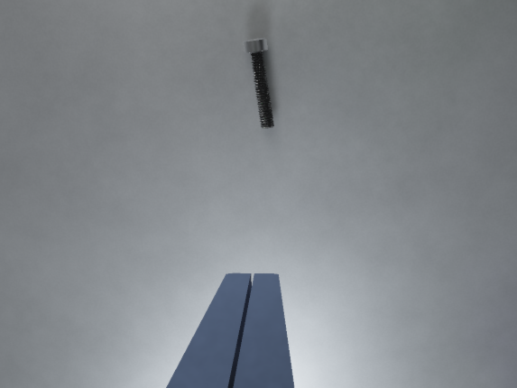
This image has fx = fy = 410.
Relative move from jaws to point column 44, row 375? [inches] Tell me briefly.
Roughly 5.0 inches to the left, 4.6 inches down and 3.4 inches forward.
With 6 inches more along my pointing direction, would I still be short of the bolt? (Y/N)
N
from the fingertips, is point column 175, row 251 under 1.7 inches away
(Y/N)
N
